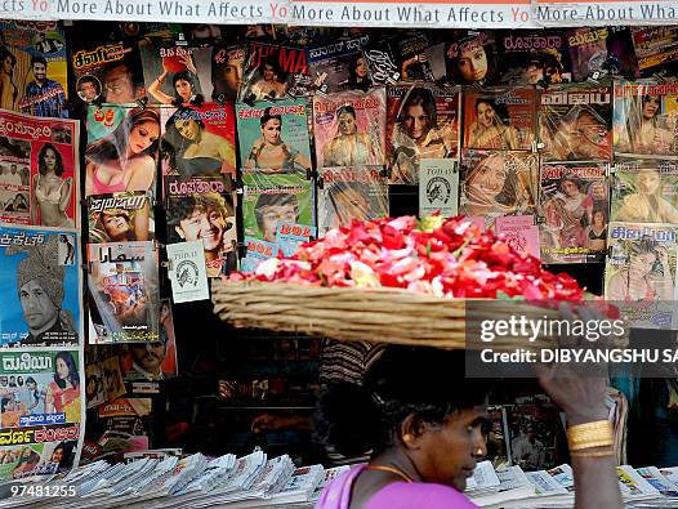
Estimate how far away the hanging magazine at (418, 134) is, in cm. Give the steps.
Edge pixels: (415, 83), (415, 184)
Physical size ≈ 40.2 cm
Size in the image = 184 - 83 = 101 px
Focal length ≈ 1070 px
Depth = focal length * physical size / size in the image = 1070 * 40.2 / 101 = 425.9 cm
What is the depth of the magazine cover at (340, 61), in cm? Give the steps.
Edge pixels: (309, 70), (368, 64)
Physical size ≈ 23.8 cm
Size in the image = sqrt((368 - 309)^2 + (70 - 64)^2) = 59 px
Depth = focal length * physical size / size in the image = 1070 * 23.8 / 59 = 431.6 cm
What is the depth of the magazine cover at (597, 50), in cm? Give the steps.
Edge pixels: (568, 52), (635, 52)
Physical size ≈ 26.1 cm
Size in the image = 635 - 568 = 67 px
Depth = focal length * physical size / size in the image = 1070 * 26.1 / 67 = 416.8 cm
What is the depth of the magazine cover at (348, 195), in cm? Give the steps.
Edge pixels: (317, 199), (388, 199)
Physical size ≈ 28.2 cm
Size in the image = 388 - 317 = 71 px
Depth = focal length * physical size / size in the image = 1070 * 28.2 / 71 = 425.0 cm
